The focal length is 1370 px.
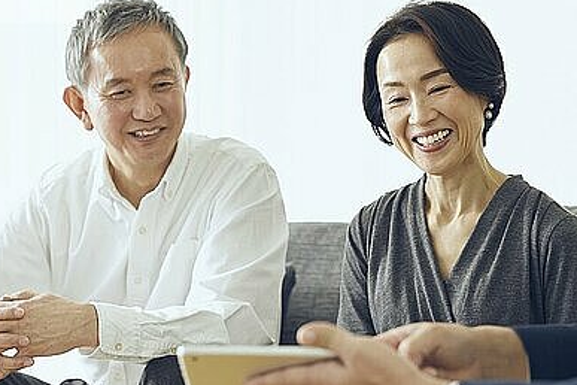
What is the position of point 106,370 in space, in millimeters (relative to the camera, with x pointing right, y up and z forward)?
(-392, -384, 2960)

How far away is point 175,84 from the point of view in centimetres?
294

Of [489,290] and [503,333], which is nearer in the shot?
[503,333]

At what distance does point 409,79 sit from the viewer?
2.44m

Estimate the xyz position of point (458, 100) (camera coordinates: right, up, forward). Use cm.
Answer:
(30, 16, 242)

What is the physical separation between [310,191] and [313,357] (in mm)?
3607

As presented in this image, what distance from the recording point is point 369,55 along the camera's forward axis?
8.29 feet

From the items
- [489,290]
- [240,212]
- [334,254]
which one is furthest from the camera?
[334,254]

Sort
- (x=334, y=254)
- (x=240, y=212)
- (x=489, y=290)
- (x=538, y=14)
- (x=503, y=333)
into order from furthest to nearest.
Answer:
(x=538, y=14)
(x=334, y=254)
(x=240, y=212)
(x=489, y=290)
(x=503, y=333)

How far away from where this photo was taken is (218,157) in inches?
118

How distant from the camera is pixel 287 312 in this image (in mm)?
3295

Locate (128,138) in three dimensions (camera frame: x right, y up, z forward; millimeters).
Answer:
(-339, 116, 2927)

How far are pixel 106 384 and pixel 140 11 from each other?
80cm

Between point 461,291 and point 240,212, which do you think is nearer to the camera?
point 461,291

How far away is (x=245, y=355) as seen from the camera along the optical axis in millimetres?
1370

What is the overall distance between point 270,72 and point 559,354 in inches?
139

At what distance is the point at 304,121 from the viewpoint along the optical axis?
496 centimetres

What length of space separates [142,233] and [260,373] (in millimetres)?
1603

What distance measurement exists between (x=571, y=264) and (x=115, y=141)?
1.10m

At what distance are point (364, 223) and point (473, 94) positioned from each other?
35 cm

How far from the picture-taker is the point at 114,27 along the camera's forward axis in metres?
2.92

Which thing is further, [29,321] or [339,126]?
[339,126]

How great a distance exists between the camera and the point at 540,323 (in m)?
2.34
